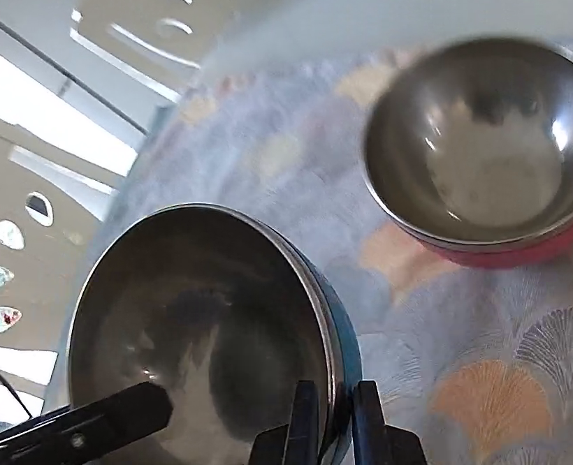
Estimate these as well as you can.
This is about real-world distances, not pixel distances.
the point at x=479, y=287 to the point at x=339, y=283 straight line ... 8.1 cm.
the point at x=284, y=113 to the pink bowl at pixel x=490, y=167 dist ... 19.0 cm.
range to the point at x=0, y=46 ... 74.8 cm.
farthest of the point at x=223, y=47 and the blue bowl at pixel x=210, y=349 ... The point at x=223, y=47.
